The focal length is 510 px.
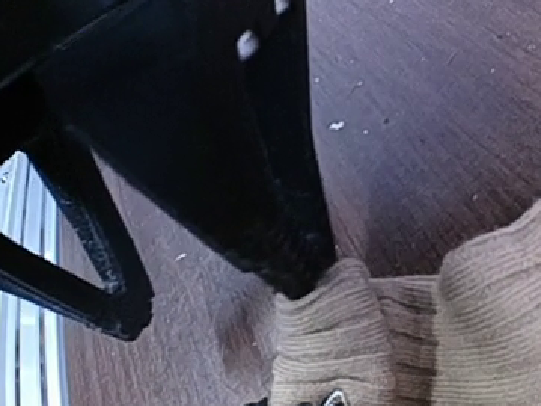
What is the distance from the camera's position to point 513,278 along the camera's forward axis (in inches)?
3.48

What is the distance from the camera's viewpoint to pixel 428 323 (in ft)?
0.328

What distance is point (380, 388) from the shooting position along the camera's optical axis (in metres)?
0.092

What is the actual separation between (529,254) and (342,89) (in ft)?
0.279

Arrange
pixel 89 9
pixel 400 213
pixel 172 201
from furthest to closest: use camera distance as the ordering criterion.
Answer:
pixel 400 213
pixel 172 201
pixel 89 9

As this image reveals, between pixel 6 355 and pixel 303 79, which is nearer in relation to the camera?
pixel 303 79

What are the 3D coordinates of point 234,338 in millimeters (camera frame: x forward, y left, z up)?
(144, 10, -39)

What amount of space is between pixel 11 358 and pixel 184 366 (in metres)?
0.150

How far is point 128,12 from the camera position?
4.9 cm

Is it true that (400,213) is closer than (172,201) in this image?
No

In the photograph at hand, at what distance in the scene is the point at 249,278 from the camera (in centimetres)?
15.0

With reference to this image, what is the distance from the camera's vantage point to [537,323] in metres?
0.082

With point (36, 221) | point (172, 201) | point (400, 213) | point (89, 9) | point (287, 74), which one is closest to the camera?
point (89, 9)

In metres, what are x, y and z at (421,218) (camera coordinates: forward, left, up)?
(0.118, -0.036, -0.004)

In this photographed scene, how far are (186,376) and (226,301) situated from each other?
0.090 ft

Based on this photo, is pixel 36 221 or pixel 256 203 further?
pixel 36 221

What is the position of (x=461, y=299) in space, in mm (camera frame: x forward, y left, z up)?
(94, -37, -19)

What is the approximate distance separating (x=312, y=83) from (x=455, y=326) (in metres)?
0.099

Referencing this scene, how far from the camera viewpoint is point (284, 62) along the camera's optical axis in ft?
0.324

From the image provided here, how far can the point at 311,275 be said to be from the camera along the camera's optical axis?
0.099m

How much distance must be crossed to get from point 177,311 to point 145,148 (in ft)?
0.371

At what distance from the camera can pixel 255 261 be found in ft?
0.287

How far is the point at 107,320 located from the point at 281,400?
0.166 ft
